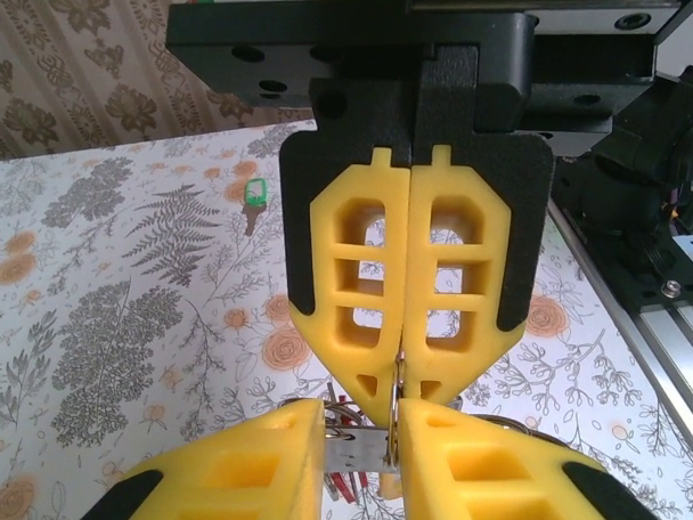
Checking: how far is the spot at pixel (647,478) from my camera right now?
26 cm
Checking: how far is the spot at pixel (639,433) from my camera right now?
28 cm
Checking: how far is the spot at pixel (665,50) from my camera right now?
29 cm
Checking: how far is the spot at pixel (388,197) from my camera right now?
9 cm
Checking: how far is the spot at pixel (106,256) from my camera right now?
45 cm
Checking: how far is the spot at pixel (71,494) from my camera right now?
29 cm
